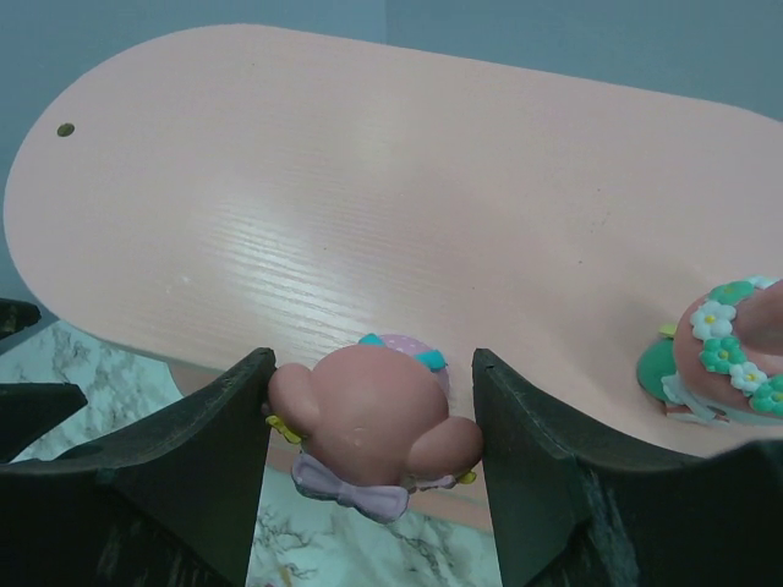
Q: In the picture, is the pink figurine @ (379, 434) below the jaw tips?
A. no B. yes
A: B
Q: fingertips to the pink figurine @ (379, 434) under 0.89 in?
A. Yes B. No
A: B
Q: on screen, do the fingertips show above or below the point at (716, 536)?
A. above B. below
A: A
